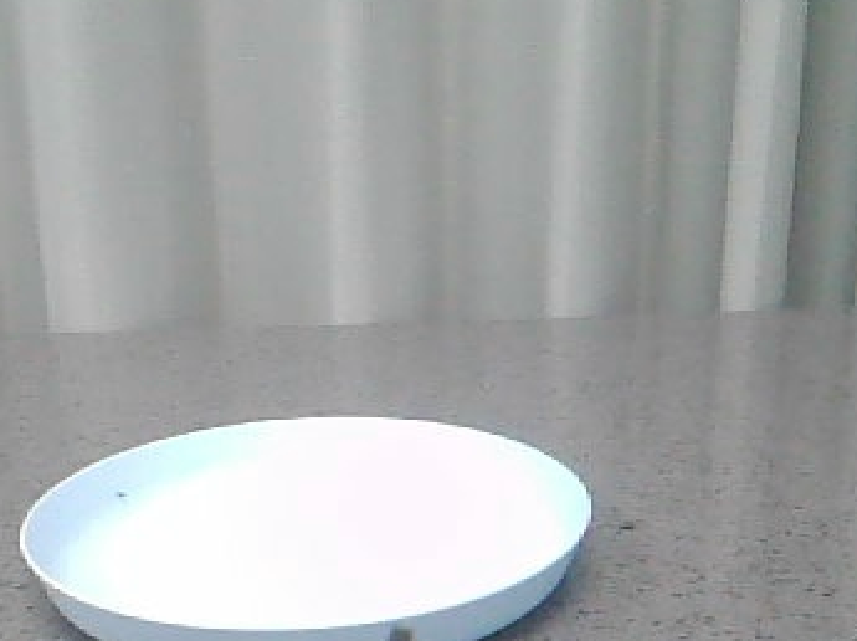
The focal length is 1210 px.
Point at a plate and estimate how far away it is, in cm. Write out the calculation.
Position in the image: (254, 550)
Endpoints: (32, 564), (584, 527)
Apparent size = √((584 - 32)² + (564 - 527)²) = 553 px
True size ≈ 17.3 cm
Distance = focal length · true size / apparent size = 1210 · 17.3 / 553 = 37.9 cm
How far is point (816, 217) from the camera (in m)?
0.75
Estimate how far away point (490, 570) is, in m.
0.39
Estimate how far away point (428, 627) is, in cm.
32.8
